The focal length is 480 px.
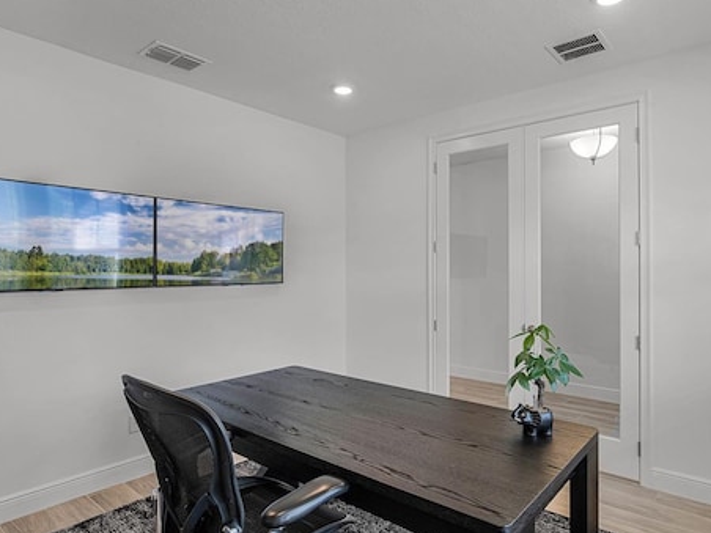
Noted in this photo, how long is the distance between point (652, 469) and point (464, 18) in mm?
2913

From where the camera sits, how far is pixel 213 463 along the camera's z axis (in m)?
1.29

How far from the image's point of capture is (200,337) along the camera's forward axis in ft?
11.9

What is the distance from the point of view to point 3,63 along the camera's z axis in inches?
109

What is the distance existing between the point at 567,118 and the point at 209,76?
2489mm

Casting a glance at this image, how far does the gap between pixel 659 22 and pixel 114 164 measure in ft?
10.9

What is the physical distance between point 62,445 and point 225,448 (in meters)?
2.27

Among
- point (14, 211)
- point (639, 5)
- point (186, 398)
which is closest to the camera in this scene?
point (186, 398)

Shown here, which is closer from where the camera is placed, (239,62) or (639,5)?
(639,5)

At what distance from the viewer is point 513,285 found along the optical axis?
353cm

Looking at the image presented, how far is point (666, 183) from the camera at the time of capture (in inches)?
112

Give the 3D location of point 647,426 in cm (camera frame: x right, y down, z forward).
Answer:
(185, 102, 287)

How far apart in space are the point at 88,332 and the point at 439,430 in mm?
2349

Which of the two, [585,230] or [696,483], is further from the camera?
[585,230]

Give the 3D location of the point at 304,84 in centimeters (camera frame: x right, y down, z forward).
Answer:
(-35, -130, 346)

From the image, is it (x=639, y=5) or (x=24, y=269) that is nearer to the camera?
(x=639, y=5)

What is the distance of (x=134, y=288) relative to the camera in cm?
325

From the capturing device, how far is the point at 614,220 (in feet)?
10.1

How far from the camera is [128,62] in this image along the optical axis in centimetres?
314

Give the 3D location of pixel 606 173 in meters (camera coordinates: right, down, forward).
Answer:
(1.71, -0.63, 3.13)

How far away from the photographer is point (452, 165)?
3.98 metres

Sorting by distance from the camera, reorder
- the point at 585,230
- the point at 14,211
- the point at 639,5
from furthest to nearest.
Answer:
the point at 585,230 > the point at 14,211 > the point at 639,5

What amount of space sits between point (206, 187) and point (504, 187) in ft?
7.43
